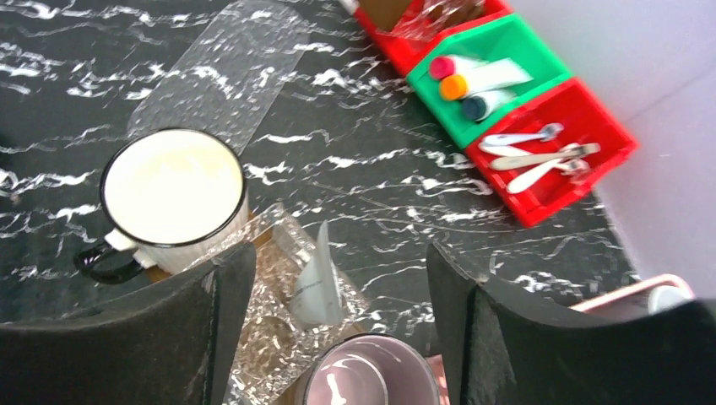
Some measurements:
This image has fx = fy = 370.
The cream mug seen at (172, 186) — how far ahead of the fingertips along the approach axis, in cm? No need to be exact. Spell it out.
eight centimetres
What distance is the purple mug seen at (371, 371) from the robot's fingertips, in cm? No need to be exact. Spell it out.
nineteen centimetres
What's the lateral misalignment of the cream mug seen at (172, 186) relative to the jaws, in cm? No need to be exact. Spell it out.
left: eleven centimetres
